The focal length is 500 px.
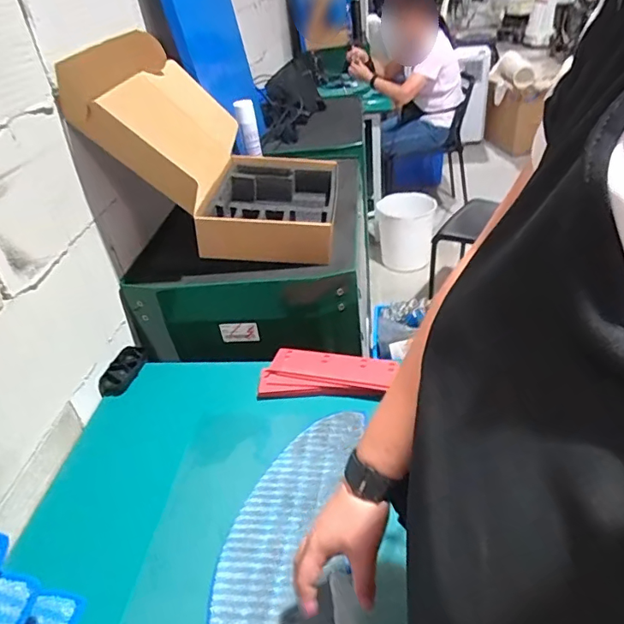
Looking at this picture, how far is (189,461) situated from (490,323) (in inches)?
28.86

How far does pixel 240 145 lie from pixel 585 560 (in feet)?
4.230

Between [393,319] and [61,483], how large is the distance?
4.043 ft

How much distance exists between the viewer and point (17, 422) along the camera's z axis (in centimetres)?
71.1

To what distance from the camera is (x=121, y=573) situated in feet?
2.365

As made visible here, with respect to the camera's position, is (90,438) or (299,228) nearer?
(90,438)

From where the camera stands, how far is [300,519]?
65.1 cm

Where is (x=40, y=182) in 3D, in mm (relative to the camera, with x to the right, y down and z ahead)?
(-423, -199, 800)

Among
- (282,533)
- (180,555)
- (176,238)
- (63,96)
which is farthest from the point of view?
(176,238)

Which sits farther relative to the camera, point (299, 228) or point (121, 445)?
point (299, 228)

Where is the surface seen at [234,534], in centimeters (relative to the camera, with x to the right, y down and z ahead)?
(-10.3, 29.5, 64.1)

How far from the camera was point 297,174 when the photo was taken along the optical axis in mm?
1208

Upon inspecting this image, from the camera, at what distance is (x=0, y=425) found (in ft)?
2.227

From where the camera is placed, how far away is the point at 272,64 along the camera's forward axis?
8.856ft

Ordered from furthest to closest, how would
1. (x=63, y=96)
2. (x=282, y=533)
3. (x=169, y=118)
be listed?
(x=169, y=118), (x=63, y=96), (x=282, y=533)

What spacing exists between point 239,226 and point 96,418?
432 millimetres

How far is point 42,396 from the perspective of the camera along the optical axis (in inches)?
30.31

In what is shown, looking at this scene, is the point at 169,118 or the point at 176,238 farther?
the point at 169,118

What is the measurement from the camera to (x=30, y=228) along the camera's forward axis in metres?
0.773

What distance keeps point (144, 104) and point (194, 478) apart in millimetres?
808

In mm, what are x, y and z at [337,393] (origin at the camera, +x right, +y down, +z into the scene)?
(44, 142, 848)

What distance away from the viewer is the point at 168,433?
0.867 meters

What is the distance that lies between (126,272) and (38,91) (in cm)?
34.0
